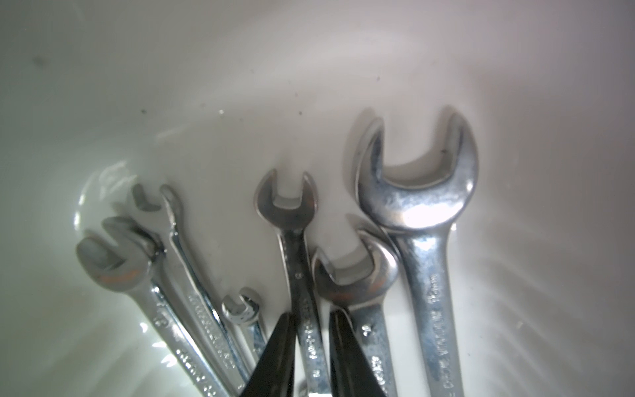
Give a pixel on the box, and its distance along the optical axis in cm.
=> 309,68, 5.5 cm
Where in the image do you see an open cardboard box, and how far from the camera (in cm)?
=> Not in view.
